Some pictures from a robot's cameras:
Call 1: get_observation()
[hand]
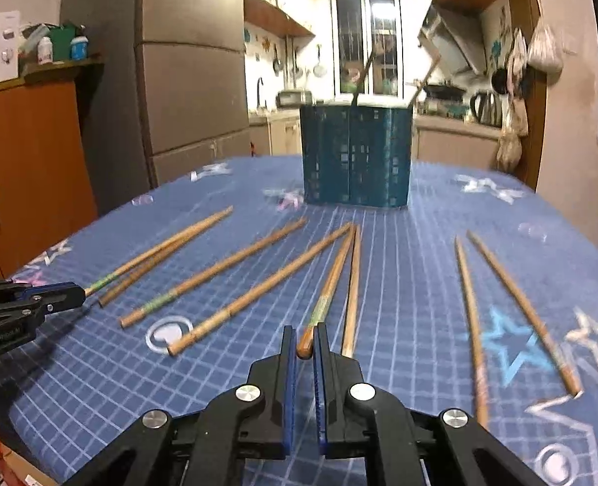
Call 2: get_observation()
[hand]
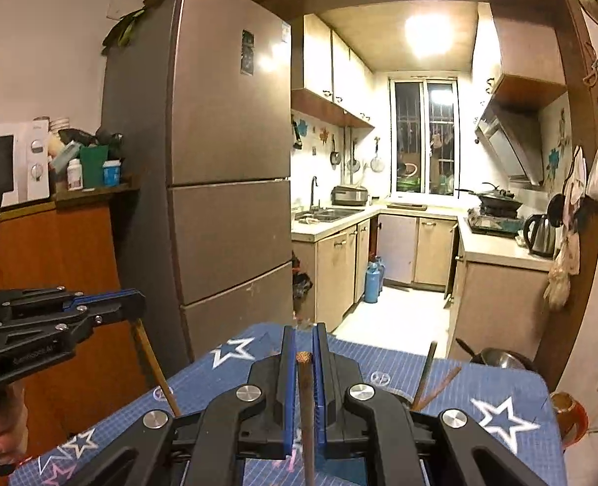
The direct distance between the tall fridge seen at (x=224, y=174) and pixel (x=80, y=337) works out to 838 millimeters.
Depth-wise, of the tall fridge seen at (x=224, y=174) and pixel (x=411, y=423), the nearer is pixel (x=411, y=423).
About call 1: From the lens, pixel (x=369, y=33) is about 2813 millimeters away.
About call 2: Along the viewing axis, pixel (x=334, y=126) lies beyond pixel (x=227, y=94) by 2233 millimeters.
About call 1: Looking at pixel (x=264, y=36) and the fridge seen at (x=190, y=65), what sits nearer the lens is the fridge seen at (x=190, y=65).
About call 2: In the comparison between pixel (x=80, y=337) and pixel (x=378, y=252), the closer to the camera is pixel (x=80, y=337).
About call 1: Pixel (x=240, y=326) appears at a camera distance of 204 millimeters.
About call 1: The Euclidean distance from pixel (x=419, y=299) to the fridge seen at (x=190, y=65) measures 986 millimeters.
